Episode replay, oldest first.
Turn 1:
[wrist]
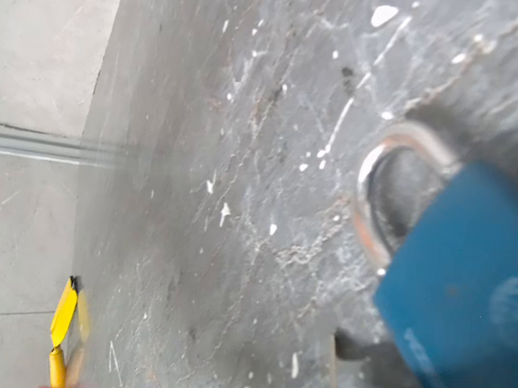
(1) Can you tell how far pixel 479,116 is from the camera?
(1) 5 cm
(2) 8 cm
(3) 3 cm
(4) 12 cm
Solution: 2
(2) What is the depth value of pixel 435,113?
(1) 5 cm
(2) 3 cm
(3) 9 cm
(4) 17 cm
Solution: 3
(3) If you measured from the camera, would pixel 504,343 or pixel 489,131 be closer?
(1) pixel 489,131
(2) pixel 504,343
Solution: 2
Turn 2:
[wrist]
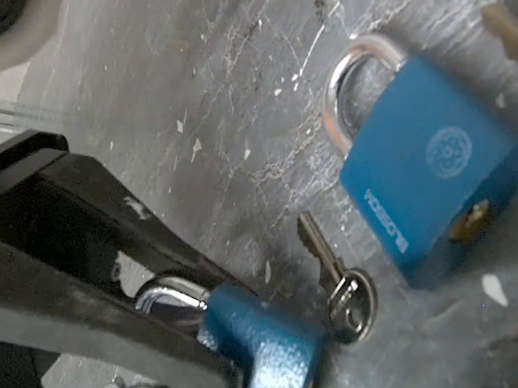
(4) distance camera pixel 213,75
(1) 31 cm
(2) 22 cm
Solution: 2
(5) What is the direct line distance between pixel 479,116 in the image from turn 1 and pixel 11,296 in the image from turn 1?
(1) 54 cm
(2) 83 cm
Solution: 2
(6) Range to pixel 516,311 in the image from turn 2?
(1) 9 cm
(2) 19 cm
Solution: 1
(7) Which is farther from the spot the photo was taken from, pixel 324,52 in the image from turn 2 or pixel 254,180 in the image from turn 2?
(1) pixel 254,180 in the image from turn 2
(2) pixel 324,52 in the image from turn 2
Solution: 1
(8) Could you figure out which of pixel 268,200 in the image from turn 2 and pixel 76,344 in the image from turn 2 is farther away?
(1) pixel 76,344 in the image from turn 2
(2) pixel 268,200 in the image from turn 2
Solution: 2
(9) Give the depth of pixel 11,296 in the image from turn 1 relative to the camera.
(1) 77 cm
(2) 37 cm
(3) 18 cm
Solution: 1
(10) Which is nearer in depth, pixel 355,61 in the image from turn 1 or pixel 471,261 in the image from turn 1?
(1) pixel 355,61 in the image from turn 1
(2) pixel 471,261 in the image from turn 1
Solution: 2
